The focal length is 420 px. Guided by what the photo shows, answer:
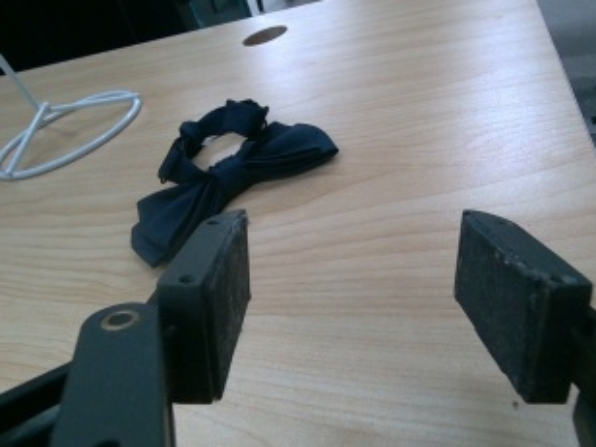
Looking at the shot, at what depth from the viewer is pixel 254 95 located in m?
0.33

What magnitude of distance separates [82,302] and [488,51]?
28.4 cm

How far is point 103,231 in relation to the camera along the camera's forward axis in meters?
0.25

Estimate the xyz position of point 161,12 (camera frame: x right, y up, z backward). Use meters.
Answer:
(-0.470, 0.730, -1.469)

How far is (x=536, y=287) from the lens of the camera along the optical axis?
0.222 feet

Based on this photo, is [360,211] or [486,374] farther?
[360,211]

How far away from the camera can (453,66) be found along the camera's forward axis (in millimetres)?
269

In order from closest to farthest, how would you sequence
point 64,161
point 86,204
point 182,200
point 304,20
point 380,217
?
point 380,217, point 182,200, point 86,204, point 64,161, point 304,20

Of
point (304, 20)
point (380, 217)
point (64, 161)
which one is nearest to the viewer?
point (380, 217)

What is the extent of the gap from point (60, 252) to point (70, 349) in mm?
79

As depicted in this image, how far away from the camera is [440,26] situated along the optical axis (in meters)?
0.33

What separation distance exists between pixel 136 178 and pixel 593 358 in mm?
273

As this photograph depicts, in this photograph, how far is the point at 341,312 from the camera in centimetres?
15.7

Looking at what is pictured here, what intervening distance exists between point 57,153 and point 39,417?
1.140 feet

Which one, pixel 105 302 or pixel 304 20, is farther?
pixel 304 20

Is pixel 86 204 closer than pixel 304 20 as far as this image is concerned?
Yes

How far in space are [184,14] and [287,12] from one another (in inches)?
49.06

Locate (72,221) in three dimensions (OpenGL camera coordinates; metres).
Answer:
(-0.139, 0.001, -0.267)

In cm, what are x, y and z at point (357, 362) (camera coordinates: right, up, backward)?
(2.0, -4.7, -14.0)

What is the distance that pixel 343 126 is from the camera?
25.5 cm

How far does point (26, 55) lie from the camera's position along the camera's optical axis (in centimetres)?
143.2

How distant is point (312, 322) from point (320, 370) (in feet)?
0.07

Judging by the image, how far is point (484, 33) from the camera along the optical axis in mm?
292
